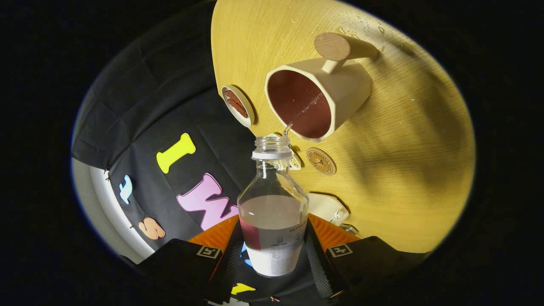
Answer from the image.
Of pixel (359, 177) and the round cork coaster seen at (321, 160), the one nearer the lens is pixel (359, 177).
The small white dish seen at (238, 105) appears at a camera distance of 51 cm.
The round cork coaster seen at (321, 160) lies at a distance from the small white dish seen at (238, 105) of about 41 cm.
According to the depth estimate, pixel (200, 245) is 7 cm from the camera.
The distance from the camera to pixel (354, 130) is 19 cm.
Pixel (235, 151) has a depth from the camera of 71 cm.
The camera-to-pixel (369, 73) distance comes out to 10 cm.
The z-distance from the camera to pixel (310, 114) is 14 cm.
